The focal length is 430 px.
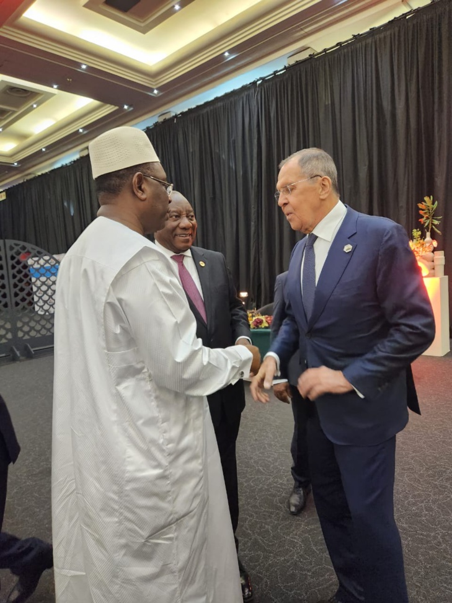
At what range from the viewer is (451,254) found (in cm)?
485

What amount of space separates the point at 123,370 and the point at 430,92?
17.3 feet

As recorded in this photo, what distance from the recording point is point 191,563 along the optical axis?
1124 mm

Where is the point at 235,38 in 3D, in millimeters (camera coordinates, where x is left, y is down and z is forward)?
(-130, -3447, 5613)

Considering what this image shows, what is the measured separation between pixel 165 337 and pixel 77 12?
5942 millimetres

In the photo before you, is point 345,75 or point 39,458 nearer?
point 39,458

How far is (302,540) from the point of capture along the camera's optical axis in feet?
6.17

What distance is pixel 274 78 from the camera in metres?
6.25

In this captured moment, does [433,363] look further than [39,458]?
Yes

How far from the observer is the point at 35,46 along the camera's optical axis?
5492 mm

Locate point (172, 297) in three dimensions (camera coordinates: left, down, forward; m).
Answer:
(0.13, -0.01, 1.06)

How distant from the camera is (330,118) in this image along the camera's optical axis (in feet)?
18.7

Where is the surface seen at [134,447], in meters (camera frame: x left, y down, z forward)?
(0.22, 0.36, 1.05)

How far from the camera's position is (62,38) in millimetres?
5559

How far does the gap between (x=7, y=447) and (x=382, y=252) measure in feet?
4.38

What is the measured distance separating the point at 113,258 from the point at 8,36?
5.78m

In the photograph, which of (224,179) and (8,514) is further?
(224,179)

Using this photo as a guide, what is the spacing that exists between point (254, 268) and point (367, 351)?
5.75m

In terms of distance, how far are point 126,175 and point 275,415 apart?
259 cm

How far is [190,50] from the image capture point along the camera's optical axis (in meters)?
6.04

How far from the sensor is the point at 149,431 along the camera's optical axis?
1062 mm

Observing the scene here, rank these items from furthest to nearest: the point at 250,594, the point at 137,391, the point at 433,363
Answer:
the point at 433,363
the point at 250,594
the point at 137,391

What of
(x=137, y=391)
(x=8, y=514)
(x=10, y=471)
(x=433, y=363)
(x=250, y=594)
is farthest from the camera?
(x=433, y=363)
